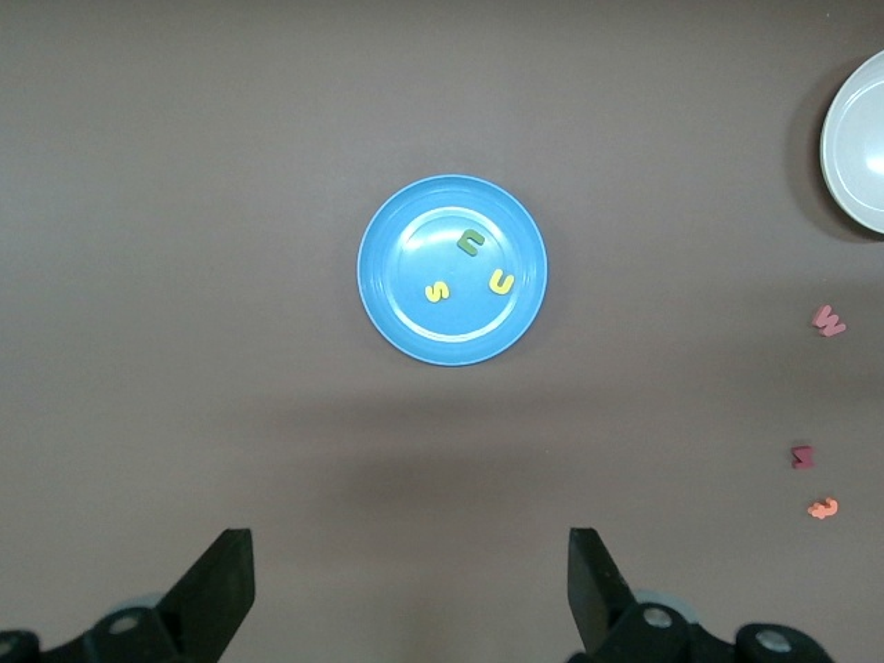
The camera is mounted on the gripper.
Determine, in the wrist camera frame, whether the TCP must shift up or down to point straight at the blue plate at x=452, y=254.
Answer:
Up
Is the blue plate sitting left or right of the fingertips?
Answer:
Right
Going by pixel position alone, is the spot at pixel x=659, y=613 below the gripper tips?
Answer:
Yes
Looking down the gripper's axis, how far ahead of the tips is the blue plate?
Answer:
42.0 centimeters
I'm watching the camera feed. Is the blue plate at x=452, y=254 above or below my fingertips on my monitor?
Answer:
Above
